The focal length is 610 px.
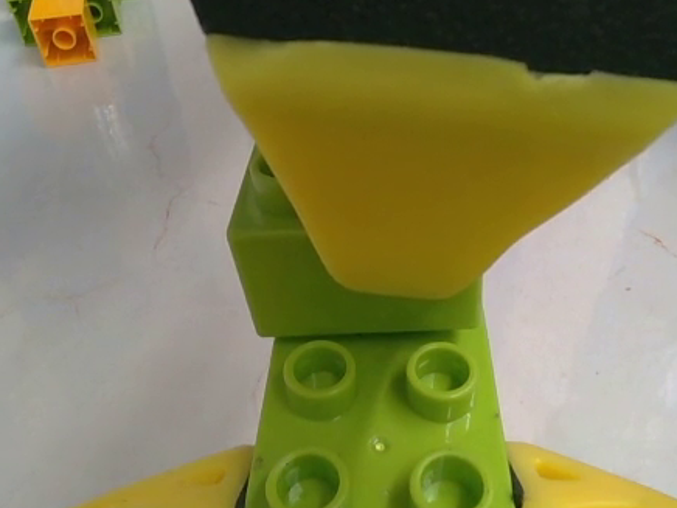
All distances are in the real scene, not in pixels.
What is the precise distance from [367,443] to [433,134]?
0.142 feet

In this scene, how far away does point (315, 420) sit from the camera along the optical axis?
0.253ft

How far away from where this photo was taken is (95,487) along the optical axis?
7.31 inches

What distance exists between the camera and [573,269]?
245 mm

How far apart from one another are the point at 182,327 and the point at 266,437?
0.162 m

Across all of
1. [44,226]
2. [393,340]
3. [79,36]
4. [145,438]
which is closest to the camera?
[393,340]

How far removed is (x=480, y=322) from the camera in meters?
0.086

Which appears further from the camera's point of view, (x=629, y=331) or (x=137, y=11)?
(x=137, y=11)

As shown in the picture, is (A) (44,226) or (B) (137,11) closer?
(A) (44,226)

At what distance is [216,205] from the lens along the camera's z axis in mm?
284

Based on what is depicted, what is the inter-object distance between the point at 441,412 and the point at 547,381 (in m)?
0.146

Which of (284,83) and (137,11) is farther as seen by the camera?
(137,11)

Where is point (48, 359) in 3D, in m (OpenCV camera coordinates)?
(-0.103, 0.038, 0.222)

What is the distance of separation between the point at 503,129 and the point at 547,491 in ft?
0.164

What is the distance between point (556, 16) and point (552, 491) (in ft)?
0.188

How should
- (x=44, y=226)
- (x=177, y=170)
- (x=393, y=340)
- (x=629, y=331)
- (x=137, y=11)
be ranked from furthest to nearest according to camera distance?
(x=137, y=11) > (x=177, y=170) > (x=44, y=226) > (x=629, y=331) > (x=393, y=340)

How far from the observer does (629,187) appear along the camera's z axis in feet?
0.932

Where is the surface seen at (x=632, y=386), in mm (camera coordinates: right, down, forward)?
(101, 45, 203)

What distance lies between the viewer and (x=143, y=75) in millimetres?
383

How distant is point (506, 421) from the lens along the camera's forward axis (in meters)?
0.195

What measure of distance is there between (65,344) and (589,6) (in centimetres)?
22.6

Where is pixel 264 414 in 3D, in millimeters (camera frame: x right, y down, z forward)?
(-9, 21, 79)

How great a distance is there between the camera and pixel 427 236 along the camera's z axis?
0.202 feet
